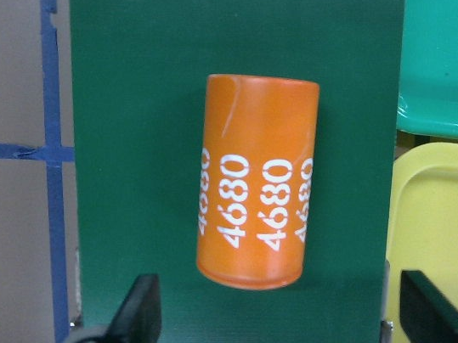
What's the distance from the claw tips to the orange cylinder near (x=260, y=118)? About 7 centimeters
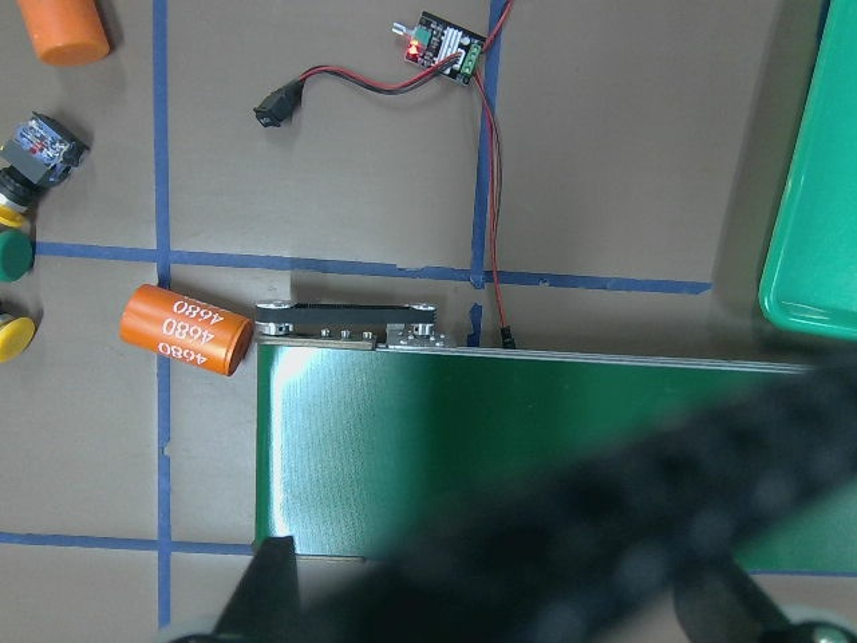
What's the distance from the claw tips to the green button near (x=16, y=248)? About 44 centimeters
